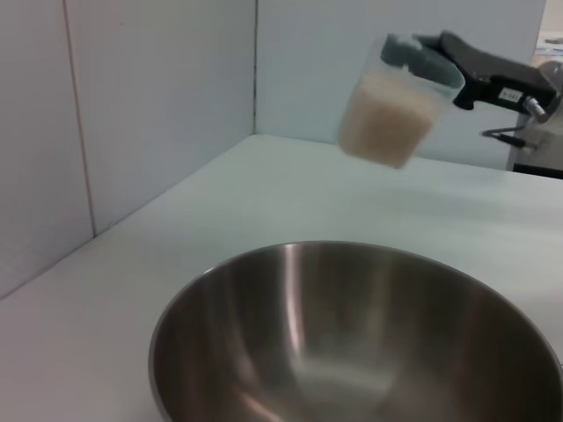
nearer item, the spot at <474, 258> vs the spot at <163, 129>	The spot at <474, 258>
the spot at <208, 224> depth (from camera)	60.3 centimeters
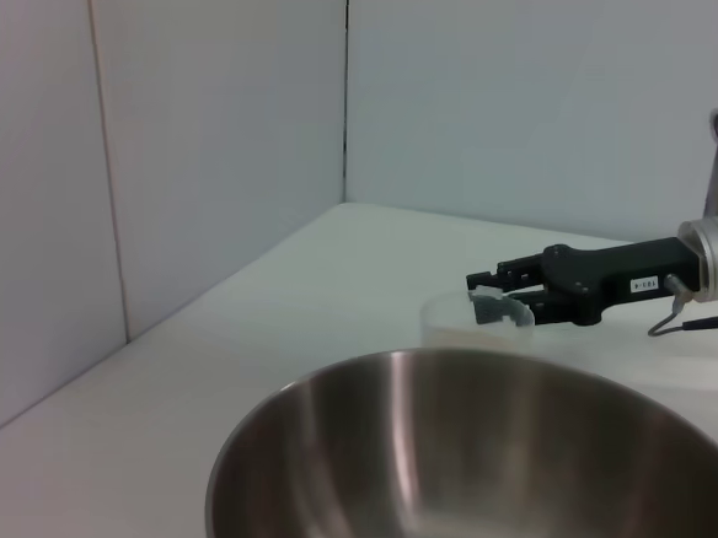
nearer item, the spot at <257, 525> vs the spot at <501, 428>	The spot at <257, 525>
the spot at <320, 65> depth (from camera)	78.2 centimeters
